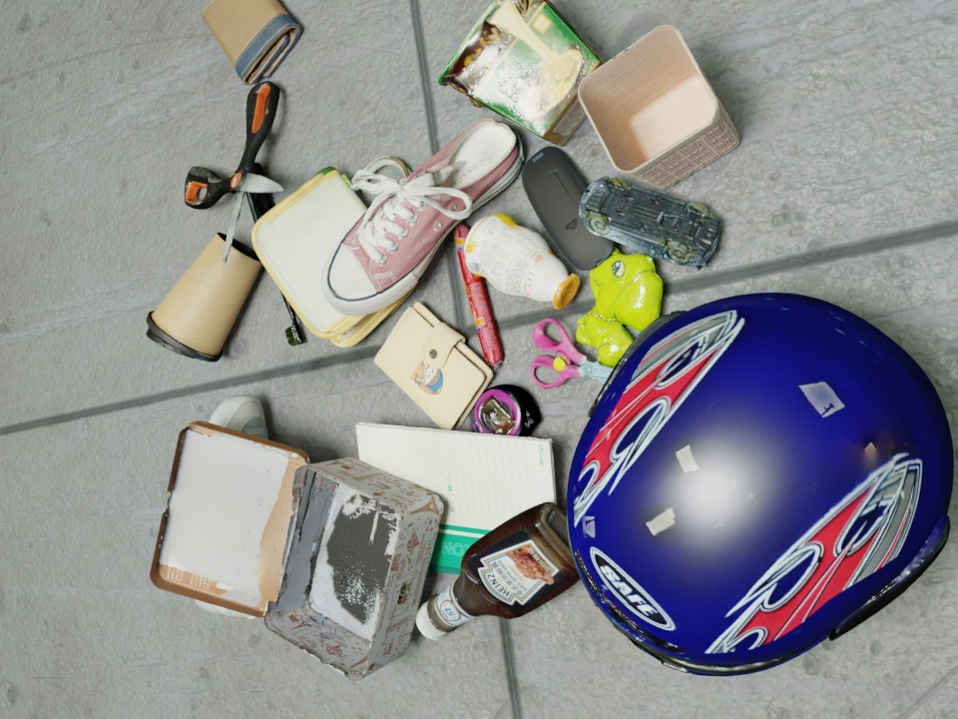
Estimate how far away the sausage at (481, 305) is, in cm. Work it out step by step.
Opposite edges: (458, 225), (497, 368)
True span across the line of sight ≈ 14.4 cm
Apparent span = √((497 - 458)² + (368 - 225)²) = 148 px
Focal length ≈ 920 px
Distance = focal length × true span / apparent span = 920 × 14.4 / 148 = 89.5 cm
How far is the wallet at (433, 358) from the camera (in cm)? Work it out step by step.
Opposite edges: (394, 324), (474, 404)
True span across the line of sight ≈ 11.1 cm
Apparent span = √((474 - 394)² + (404 - 324)²) = 113 px
Distance = focal length × true span / apparent span = 920 × 11.1 / 113 = 90.4 cm
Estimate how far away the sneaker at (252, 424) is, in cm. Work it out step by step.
Opposite edges: (242, 395), (226, 616)
True span across the line of sight ≈ 23.8 cm
Apparent span = √((242 - 226)² + (616 - 395)²) = 222 px
Distance = focal length × true span / apparent span = 920 × 23.8 / 222 = 98.6 cm
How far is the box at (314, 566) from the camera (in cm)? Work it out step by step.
Opposite edges: (163, 518), (424, 588)
True span across the line of sight ≈ 26.4 cm
Apparent span = √((424 - 163)² + (588 - 518)²) = 270 px
Distance = focal length × true span / apparent span = 920 × 26.4 / 270 = 90.0 cm
